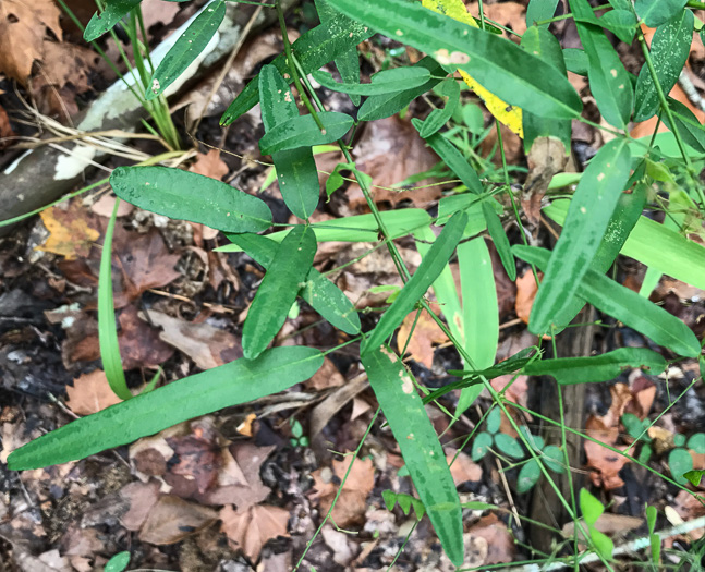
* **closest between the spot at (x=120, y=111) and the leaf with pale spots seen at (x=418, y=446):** leaf with pale spots seen at (x=418, y=446)
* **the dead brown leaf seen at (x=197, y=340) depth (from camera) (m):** 0.240
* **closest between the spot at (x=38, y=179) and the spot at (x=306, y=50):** spot at (x=306, y=50)
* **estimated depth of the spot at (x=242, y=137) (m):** 0.254
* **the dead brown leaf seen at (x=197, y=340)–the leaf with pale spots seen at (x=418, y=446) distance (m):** 0.129
